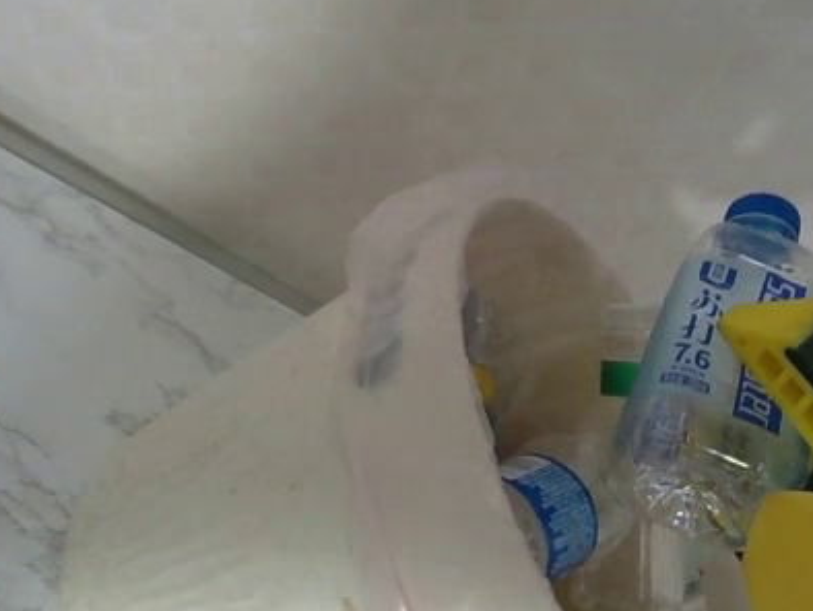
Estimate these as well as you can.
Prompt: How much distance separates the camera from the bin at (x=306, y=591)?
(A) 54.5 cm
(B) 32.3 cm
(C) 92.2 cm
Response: (B)

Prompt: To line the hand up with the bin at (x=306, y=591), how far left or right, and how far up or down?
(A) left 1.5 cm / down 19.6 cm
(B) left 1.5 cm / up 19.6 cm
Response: (A)

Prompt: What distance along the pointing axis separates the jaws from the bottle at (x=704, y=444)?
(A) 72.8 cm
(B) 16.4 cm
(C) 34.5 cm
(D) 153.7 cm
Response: (B)

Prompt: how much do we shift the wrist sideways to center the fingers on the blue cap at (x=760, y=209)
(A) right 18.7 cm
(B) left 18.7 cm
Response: (A)

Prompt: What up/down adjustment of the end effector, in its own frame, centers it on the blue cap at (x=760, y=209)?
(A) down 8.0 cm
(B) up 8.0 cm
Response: (A)

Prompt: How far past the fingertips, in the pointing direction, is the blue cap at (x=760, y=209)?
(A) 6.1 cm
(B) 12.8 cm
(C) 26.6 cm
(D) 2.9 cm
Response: (C)

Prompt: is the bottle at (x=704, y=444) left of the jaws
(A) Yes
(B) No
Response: (B)

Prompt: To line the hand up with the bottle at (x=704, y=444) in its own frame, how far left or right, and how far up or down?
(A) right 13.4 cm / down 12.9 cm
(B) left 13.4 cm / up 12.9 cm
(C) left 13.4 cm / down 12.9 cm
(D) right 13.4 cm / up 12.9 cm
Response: (A)

